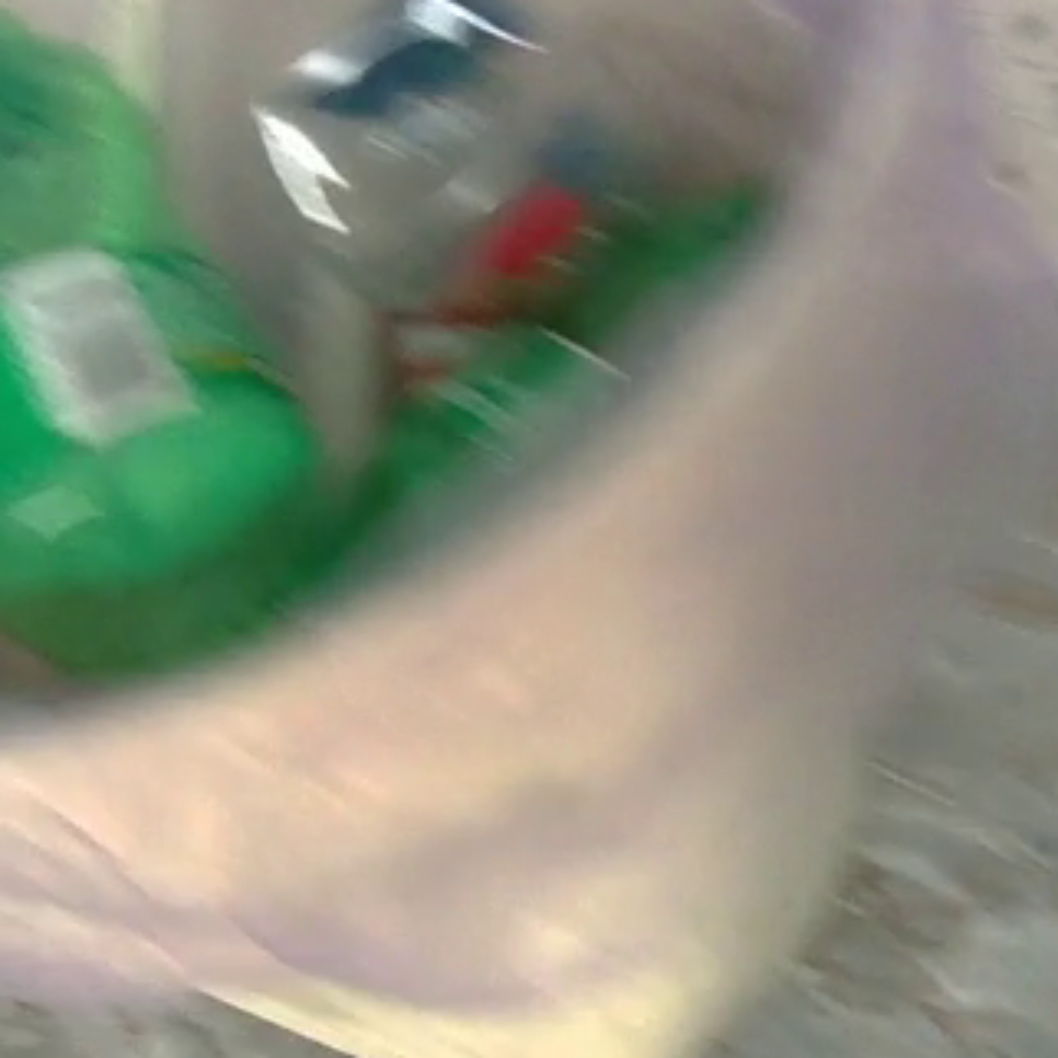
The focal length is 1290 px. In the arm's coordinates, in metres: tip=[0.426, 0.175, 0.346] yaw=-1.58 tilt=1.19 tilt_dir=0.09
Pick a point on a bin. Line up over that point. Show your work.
Bin: pixel (494, 829)
Spot straight below the gripper: below the picture
Gap right in the picture ~ -0.021 m
Gap up in the picture ~ 0.035 m
Picture right, in the arm's axes = (cos(yaw), sin(yaw)) = (cos(-1.58), sin(-1.58)) = (-0.009, -1.000)
Picture up, in the arm's axes = (-sin(yaw), cos(yaw)) = (1.000, -0.009)
Move = gap right * picture right + gap up * picture up = -0.021 * (-0.009, -1.000) + 0.035 * (1.000, -0.009) = (0.035, 0.021) m
New position = tip + move = (0.426, 0.175) + (0.035, 0.021) = (0.461, 0.196) m
Distance to move = sqrt(0.035**2 + 0.021**2) = 0.041 m
Lined up to begin with (within 0.02 m)? 0.041 >= 0.02, so no
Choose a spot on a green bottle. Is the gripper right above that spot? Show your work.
Green bottle: pixel (119, 458)
Spot straight below the gripper: below the picture
Gap right in the picture ~ -0.073 m
Gap up in the picture ~ 0.088 m
Picture right, in the arm's axes = (cos(yaw), sin(yaw)) = (cos(-1.58), sin(-1.58)) = (-0.009, -1.000)
Picture up, in the arm's axes = (-sin(yaw), cos(yaw)) = (1.000, -0.009)
Move = gap right * picture right + gap up * picture up = -0.073 * (-0.009, -1.000) + 0.088 * (1.000, -0.009) = (0.089, 0.072) m
New position = tip + move = (0.426, 0.175) + (0.089, 0.072) = (0.515, 0.247) m
Distance to move = sqrt(0.089**2 + 0.072**2) = 0.114 m
Lined up (within 0.02 m)? 0.114 >= 0.02, so no
